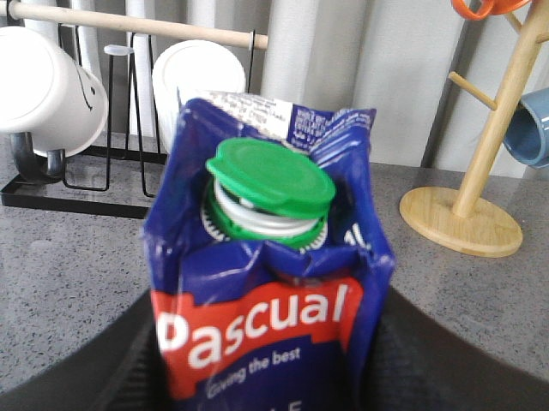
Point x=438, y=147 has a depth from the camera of 0.611 meters.
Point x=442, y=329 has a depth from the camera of 0.082 meters.
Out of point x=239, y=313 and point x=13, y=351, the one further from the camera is point x=13, y=351.
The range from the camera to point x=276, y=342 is 0.083 meters.
